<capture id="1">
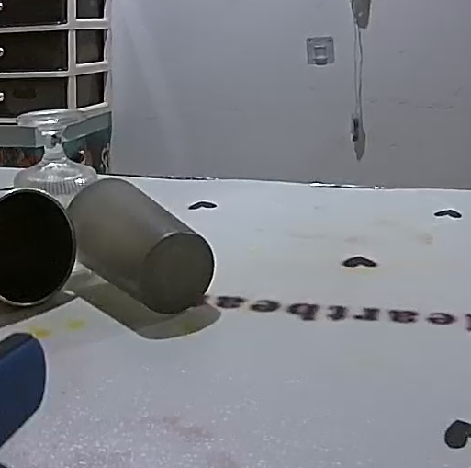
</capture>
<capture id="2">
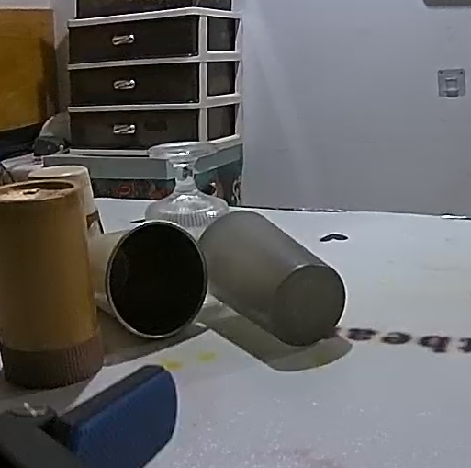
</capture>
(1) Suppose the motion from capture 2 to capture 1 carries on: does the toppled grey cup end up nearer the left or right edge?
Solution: left
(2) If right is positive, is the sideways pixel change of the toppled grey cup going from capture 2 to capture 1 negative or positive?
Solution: negative
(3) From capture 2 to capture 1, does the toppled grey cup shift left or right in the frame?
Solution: left
